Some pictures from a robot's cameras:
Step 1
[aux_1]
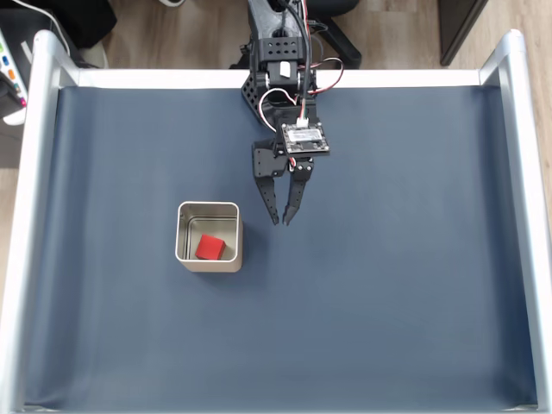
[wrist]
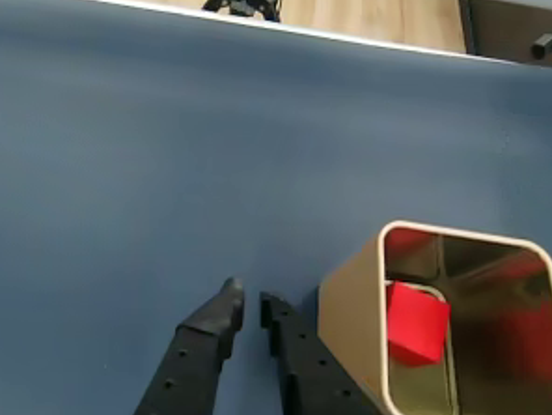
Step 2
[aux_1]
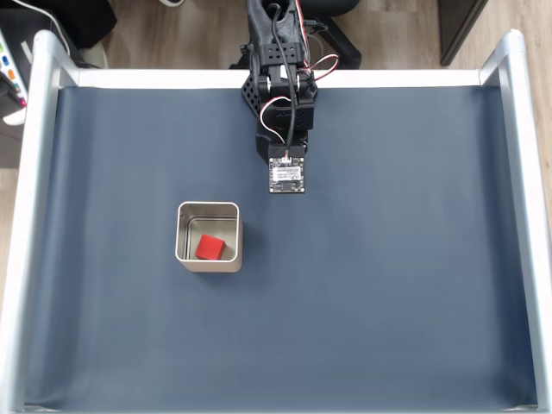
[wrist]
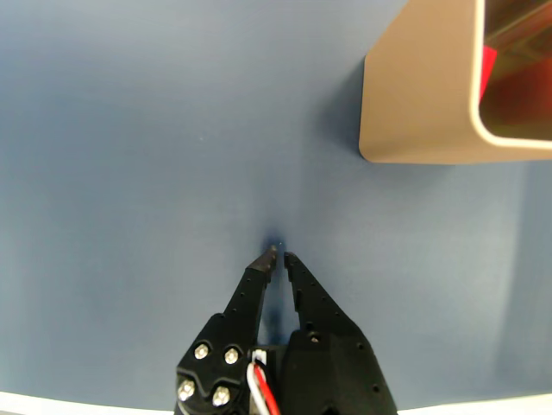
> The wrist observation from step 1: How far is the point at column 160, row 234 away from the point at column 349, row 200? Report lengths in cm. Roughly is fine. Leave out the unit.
12
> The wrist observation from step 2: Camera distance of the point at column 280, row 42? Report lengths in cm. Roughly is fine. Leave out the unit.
15
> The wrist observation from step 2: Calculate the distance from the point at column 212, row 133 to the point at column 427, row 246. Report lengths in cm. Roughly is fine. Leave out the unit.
18
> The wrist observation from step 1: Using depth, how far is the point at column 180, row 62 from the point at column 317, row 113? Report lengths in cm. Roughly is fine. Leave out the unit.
10
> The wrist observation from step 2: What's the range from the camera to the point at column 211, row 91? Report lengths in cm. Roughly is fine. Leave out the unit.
15
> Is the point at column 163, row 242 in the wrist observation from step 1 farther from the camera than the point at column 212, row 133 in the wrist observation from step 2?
Yep.
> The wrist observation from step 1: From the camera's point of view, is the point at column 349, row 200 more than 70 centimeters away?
Nope.
